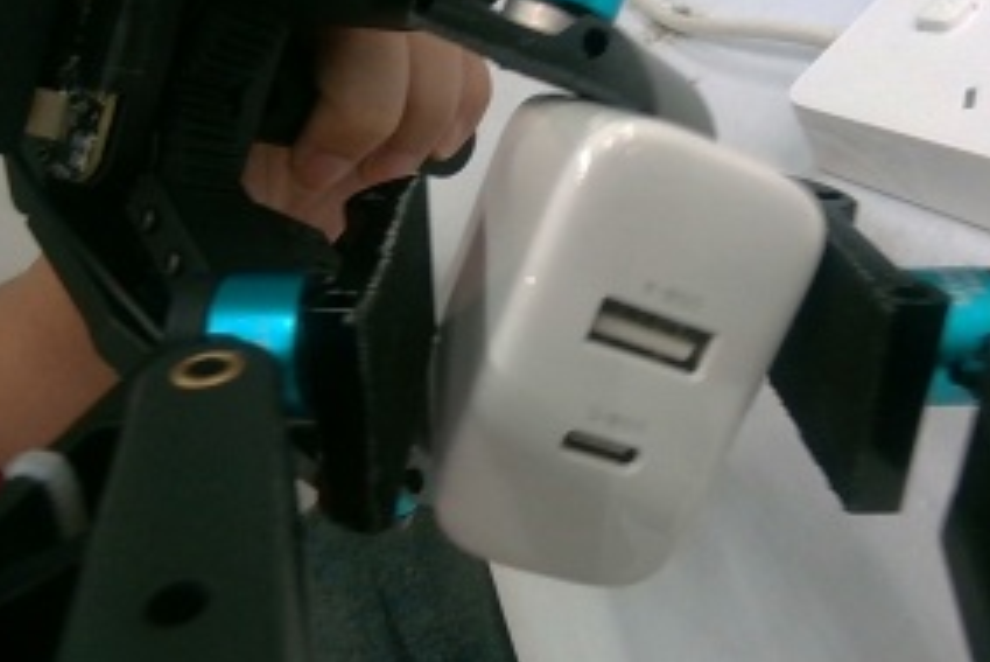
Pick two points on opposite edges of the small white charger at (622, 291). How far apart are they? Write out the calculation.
Actual span ≈ 6.3 cm
Edges: (514, 565), (686, 132)
Span in pixels = √((686 - 514)² + (565 - 132)²) = 466 px
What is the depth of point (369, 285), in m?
0.084
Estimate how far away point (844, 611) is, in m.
0.161
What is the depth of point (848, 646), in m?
0.156
